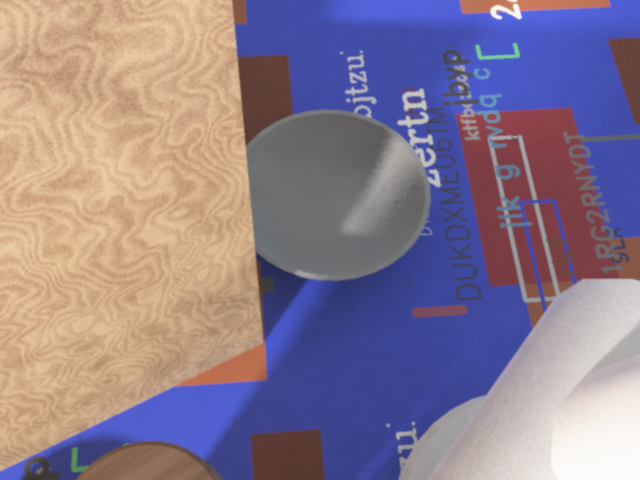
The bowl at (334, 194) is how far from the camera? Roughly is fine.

The bowl at (334, 194) sits about 52 centimetres away.

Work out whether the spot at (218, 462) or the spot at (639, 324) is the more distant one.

The spot at (218, 462) sits farther back.

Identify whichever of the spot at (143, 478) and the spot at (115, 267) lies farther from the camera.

The spot at (115, 267).

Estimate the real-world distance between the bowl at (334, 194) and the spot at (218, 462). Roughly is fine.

Looks like 17 centimetres.

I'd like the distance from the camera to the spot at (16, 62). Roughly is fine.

The depth is 22 centimetres.

